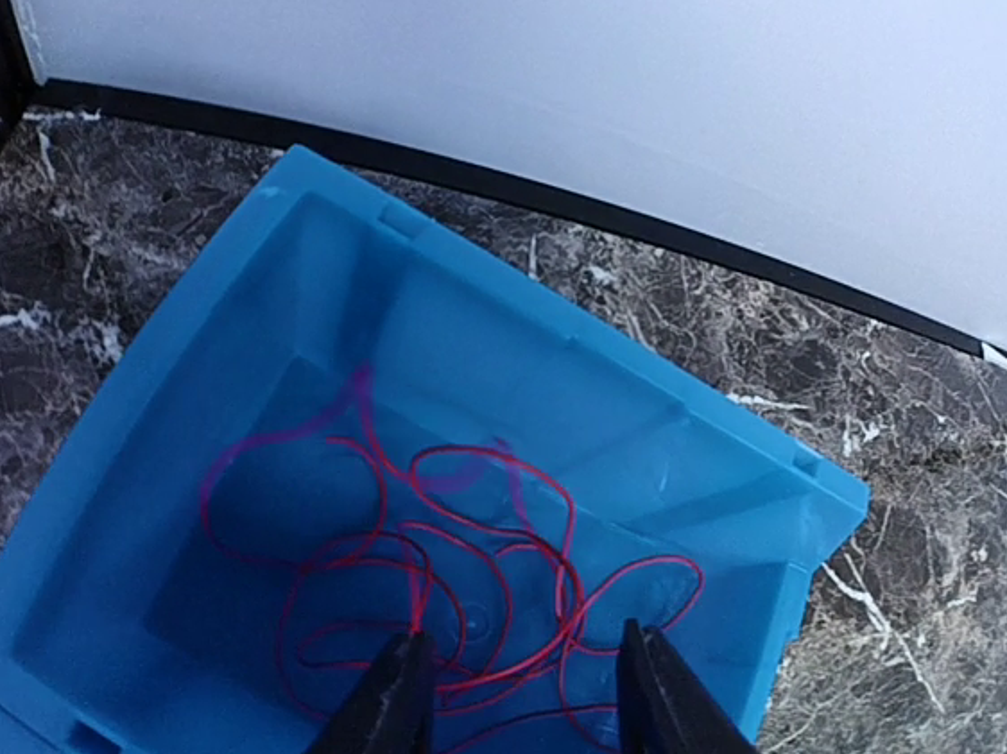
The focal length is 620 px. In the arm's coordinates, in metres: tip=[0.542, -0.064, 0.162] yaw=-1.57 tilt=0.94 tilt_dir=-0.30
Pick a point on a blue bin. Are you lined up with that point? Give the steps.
Blue bin: pixel (119, 638)
Going straight down, the gripper lands at: (387, 632)
Offset right in the picture ≈ -0.096 m
Offset up in the picture ≈ -0.012 m
Picture right, in the arm's axes = (cos(yaw), sin(yaw)) = (cos(-1.57), sin(-1.57)) = (0.001, -1.000)
Picture up, in the arm's axes = (-sin(yaw), cos(yaw)) = (1.000, 0.001)
Move = offset right × picture right + offset up × picture up = -0.096 × (0.001, -1.000) + (-0.012) × (1.000, 0.001) = (-0.012, 0.096) m
Goal = tip + move = (0.542, -0.064) + (-0.012, 0.096) = (0.530, 0.032) m
Distance to move = √((-0.012)² + 0.096²) = 0.097 m
Lined up (within 0.02 m)? 0.097 ≥ 0.02, so no
